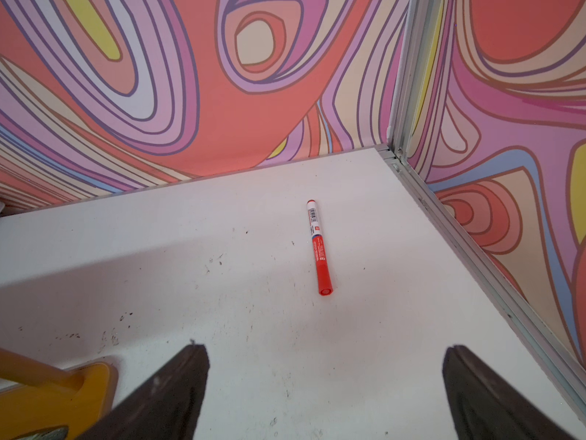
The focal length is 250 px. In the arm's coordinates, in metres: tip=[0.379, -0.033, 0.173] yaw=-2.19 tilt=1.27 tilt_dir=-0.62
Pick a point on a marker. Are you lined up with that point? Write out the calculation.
Marker: at (319, 252)
Spot straight below the gripper: (330, 432)
Error right in the image ≈ -0.015 m
Error up in the image ≈ 0.169 m
Image right, in the arm's axes = (cos(yaw), sin(yaw)) = (cos(-2.19), sin(-2.19)) = (-0.580, -0.814)
Image up, in the arm's axes = (-sin(yaw), cos(yaw)) = (0.814, -0.580)
Move = error right · image right + error up · image up = -0.015 · (-0.580, -0.814) + 0.169 · (0.814, -0.580) = (0.146, -0.086) m
Target = tip + move = (0.379, -0.033) + (0.146, -0.086) = (0.525, -0.119) m
Length of the move = √(0.146² + (-0.086)²) = 0.169 m
Lined up (within 0.02 m)? 0.169 ≥ 0.02, so no
